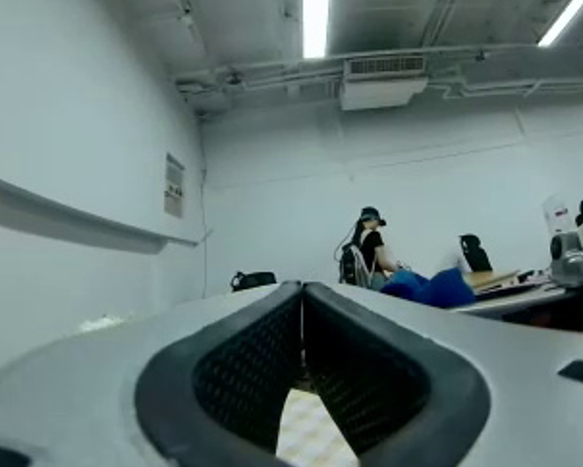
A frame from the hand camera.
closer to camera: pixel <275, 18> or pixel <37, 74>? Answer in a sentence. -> Of pixel <275, 18> and pixel <37, 74>, nearest the camera position is pixel <37, 74>.
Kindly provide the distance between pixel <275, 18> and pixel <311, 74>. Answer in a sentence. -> The distance of pixel <275, 18> from pixel <311, 74> is about 80 cm.
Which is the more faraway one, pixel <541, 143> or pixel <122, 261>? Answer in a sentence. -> Comparing how far pixel <541, 143> and pixel <122, 261> are from the camera, the farther is pixel <541, 143>.
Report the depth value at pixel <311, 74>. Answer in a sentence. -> The distance between the camera and pixel <311, 74> comes out to 278 cm.
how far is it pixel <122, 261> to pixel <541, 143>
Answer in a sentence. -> distance from pixel <122, 261> to pixel <541, 143> is roughly 496 cm
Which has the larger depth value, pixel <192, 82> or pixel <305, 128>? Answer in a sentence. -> Between pixel <192, 82> and pixel <305, 128>, the one lying at greater depth is pixel <305, 128>.
